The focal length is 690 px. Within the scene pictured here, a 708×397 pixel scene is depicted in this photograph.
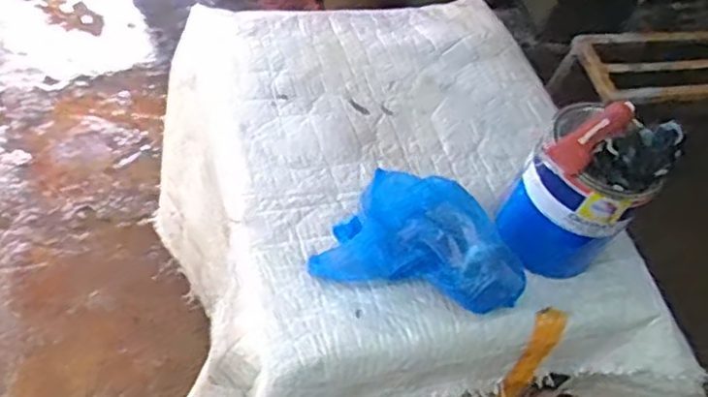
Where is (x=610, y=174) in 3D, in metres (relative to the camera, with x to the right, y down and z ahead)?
(0.327, -0.030, 0.882)

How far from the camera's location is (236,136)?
3.541 ft

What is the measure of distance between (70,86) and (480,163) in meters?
1.47

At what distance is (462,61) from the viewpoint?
1272 mm

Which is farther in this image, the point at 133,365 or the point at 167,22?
the point at 167,22

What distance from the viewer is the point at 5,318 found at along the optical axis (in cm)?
160.5

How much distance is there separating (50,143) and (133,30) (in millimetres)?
597

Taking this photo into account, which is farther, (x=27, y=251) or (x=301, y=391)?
(x=27, y=251)

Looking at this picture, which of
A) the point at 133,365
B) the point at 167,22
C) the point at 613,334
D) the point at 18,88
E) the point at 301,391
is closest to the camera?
the point at 301,391

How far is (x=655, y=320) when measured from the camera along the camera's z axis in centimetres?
102.5

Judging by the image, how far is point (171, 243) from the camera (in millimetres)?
1504

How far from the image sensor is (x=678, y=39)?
1742 millimetres

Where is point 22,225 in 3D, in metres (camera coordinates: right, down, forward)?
(-0.843, 0.068, 1.762)

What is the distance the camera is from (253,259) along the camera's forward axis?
0.94m

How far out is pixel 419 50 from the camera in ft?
4.21

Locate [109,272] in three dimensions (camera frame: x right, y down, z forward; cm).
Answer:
(-60.0, 18.2, 169.6)

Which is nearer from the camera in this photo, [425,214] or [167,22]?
[425,214]

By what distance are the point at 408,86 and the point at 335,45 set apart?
0.552ft

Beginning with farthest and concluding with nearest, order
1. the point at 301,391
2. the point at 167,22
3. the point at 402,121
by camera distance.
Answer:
the point at 167,22
the point at 402,121
the point at 301,391

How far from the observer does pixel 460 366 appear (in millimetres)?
987

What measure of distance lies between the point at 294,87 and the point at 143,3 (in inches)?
61.86

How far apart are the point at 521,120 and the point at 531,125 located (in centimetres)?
1.9

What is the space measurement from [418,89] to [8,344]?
3.616 ft
